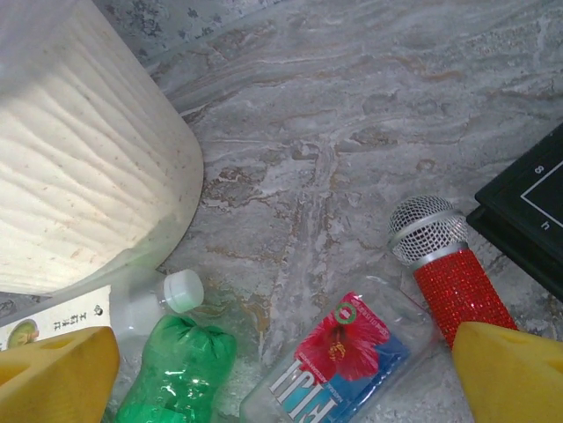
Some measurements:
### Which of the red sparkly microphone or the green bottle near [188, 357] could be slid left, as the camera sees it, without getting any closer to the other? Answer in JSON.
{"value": "the green bottle"}

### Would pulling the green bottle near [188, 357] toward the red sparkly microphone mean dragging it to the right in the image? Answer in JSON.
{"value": "yes"}

